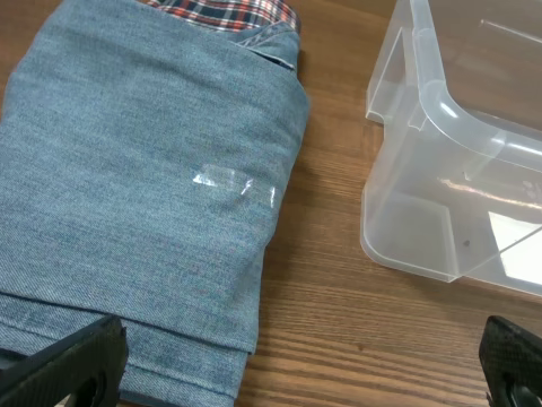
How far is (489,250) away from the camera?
0.225 meters

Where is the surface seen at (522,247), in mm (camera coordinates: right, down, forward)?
(159, 28, 216)

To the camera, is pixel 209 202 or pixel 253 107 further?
pixel 253 107

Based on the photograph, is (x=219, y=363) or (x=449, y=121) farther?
(x=219, y=363)

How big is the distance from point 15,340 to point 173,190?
102mm

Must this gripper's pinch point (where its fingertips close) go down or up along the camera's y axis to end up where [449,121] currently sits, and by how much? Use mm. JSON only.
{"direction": "up", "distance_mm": 70}

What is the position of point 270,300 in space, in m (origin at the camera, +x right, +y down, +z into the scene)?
(0.000, 0.061, 0.232)

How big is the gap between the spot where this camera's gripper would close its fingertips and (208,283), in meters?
0.108

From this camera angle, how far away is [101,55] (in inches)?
9.72

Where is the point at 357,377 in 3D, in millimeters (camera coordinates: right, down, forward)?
(51, 102, 210)

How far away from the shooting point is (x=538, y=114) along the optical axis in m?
0.395

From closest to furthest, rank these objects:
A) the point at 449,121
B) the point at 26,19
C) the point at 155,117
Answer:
the point at 449,121, the point at 155,117, the point at 26,19

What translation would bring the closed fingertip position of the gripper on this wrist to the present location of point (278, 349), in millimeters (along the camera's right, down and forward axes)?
(-4, 51, 119)

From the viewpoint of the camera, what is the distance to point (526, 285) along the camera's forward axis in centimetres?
25.3

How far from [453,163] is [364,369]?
13.0 cm

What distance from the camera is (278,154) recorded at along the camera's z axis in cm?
23.9

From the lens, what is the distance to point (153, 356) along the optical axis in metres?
0.180

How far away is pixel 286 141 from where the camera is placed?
245 millimetres

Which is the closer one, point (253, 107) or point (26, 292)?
point (26, 292)

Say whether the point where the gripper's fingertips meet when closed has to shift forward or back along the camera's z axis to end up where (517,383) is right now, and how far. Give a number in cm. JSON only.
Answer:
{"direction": "back", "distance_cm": 2.0}

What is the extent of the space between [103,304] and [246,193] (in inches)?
3.71

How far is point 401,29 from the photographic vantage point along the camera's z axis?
282 mm

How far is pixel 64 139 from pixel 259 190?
11.7 centimetres

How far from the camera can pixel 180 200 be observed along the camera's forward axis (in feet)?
0.714

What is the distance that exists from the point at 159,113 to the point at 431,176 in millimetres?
169

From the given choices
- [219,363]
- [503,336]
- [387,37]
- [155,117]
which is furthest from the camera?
[387,37]

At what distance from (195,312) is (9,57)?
29.3 centimetres
